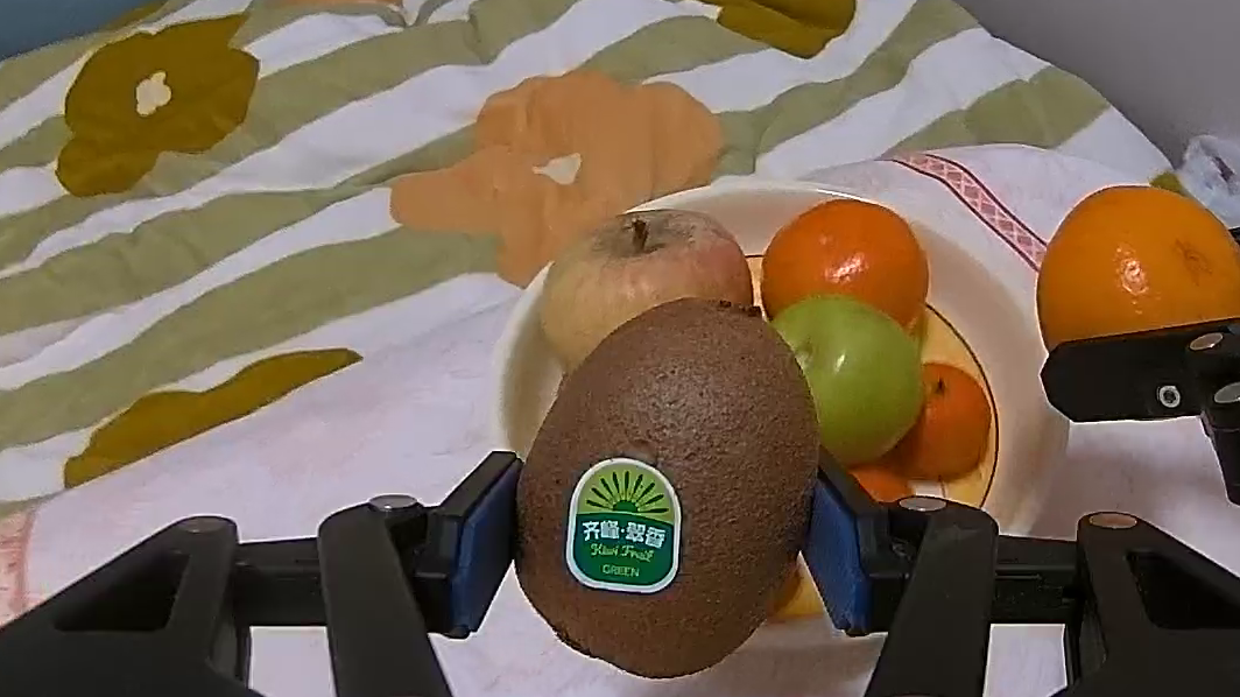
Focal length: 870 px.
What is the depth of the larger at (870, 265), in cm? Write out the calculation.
Physical size ~ 6.1 cm
Edges: (765, 251), (929, 273)
Size in pixels = sqrt((929 - 765)**2 + (273 - 251)**2) = 165 px
Distance = focal length * physical size / size in pixels = 870 * 6.1 / 165 = 32.2 cm
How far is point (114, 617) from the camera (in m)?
0.076
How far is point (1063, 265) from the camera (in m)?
0.186
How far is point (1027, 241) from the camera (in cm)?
37.4
